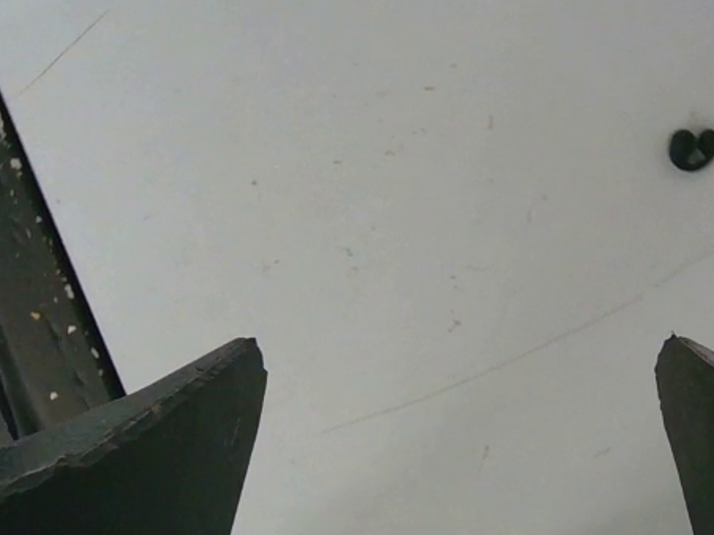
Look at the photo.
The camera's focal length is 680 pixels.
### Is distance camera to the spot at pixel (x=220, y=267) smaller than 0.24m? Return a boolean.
false

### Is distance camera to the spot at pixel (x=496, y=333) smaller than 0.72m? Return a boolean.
true

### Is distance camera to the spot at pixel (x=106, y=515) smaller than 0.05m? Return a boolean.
false

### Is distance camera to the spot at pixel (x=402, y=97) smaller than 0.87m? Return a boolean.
true

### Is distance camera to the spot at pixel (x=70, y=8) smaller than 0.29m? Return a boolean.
false

